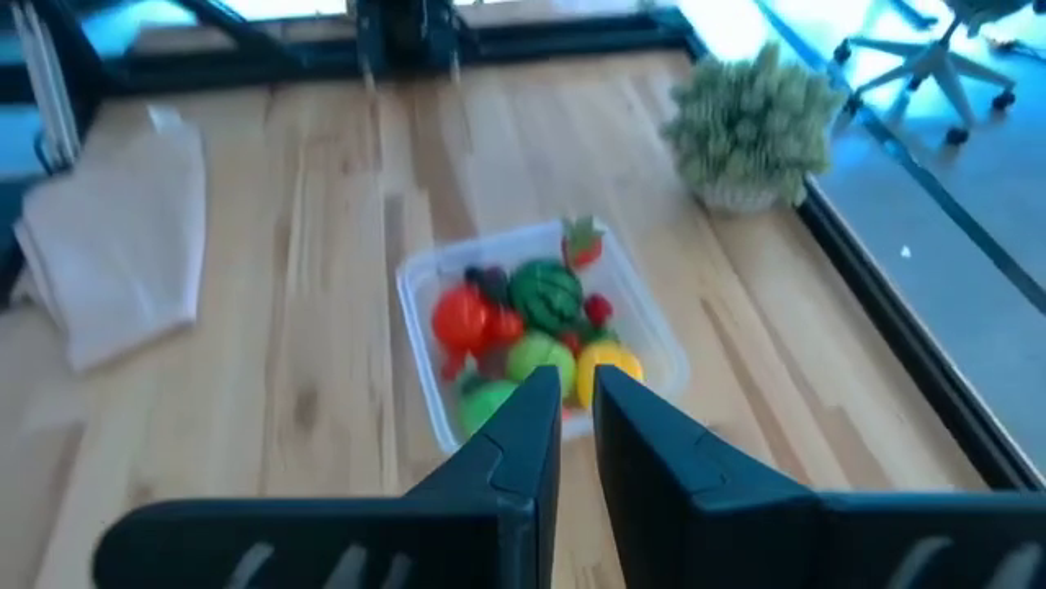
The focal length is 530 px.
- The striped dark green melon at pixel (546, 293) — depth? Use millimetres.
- That's 411 millimetres.
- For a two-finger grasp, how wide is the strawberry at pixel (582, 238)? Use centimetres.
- That'd be about 3.3 centimetres.
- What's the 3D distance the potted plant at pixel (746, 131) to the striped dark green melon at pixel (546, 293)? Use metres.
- roughly 0.236 metres
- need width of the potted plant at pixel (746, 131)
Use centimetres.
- 13.5 centimetres
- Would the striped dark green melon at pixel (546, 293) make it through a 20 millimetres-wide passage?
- No
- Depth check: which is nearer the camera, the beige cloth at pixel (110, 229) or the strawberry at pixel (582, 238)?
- The strawberry, I think.
